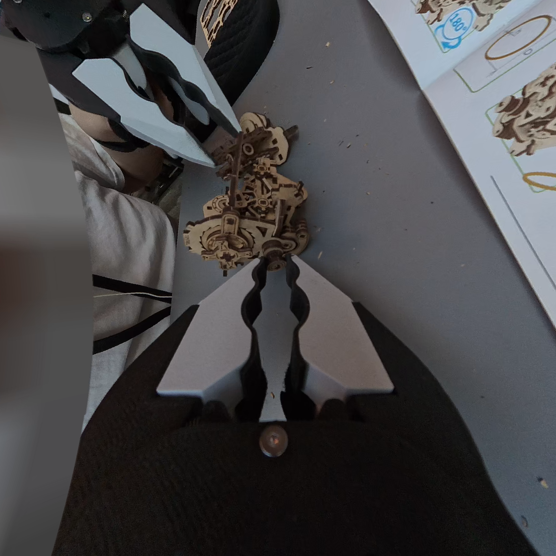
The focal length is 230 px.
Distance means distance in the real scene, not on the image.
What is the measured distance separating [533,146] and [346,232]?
8.1 centimetres

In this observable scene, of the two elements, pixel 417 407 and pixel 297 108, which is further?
pixel 297 108

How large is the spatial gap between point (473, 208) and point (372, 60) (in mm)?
128

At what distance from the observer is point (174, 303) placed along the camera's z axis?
29.5 centimetres

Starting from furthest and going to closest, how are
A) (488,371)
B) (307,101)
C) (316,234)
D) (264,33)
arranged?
1. (264,33)
2. (307,101)
3. (316,234)
4. (488,371)

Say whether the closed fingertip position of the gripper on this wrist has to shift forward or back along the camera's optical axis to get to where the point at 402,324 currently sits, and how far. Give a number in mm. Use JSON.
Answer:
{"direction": "back", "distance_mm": 40}

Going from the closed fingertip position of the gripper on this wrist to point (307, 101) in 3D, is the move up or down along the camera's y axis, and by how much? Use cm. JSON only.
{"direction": "up", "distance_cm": 13.3}

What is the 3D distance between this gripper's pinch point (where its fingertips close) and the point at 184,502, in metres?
0.124

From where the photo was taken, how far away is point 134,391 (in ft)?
0.209

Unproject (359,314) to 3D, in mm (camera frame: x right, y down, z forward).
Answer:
(31, 14, 90)

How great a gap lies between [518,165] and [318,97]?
0.150 metres

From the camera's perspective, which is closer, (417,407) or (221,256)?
(417,407)

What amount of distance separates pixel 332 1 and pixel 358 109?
125 mm

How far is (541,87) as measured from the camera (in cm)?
8.9

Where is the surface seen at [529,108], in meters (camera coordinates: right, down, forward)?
(0.097, -0.065, 0.090)

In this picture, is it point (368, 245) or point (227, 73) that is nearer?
point (368, 245)

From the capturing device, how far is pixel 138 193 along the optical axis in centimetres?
294.8

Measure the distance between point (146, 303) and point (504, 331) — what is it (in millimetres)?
328

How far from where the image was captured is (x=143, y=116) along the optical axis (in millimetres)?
154

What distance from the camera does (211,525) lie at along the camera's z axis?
0.040 m

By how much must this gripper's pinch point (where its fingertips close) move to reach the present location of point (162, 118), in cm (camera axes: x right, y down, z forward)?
(-7.5, -9.3, 0.2)

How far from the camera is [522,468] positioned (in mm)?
79

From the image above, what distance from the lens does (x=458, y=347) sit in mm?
97

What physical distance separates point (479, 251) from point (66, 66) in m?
0.261

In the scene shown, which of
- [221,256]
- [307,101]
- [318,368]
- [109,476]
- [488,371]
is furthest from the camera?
[307,101]

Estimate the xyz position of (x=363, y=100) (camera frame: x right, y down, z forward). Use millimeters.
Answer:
(56, -118, 154)

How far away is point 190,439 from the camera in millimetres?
50
